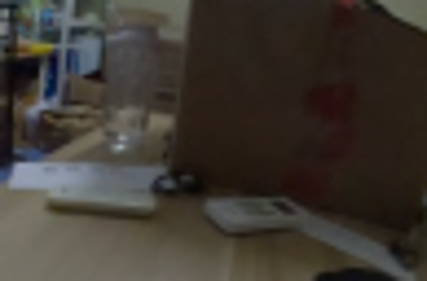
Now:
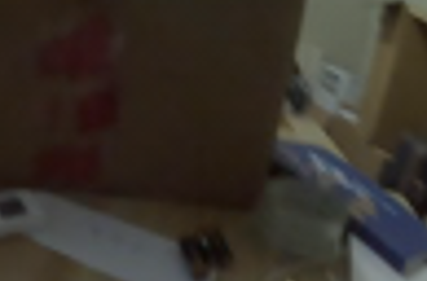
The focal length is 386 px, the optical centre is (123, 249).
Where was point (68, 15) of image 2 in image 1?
[330, 72]
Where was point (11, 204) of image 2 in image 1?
[280, 205]
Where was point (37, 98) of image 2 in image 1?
[297, 128]
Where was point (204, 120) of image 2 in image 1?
[396, 164]
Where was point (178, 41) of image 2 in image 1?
[391, 107]
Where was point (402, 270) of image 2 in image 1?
out of view
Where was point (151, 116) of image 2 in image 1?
[368, 156]
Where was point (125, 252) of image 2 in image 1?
[362, 248]
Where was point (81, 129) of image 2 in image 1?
[322, 157]
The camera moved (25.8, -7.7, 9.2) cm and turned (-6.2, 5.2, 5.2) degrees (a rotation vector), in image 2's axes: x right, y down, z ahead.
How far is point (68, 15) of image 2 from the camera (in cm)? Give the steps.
Same point in image 1: (330, 72)
Lens distortion: too large to triangulate
Depth by eye ≈ 30.8 cm
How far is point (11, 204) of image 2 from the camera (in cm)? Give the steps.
Same point in image 1: (280, 205)
Lens distortion: too large to triangulate
Depth by eye ≈ 36.9 cm
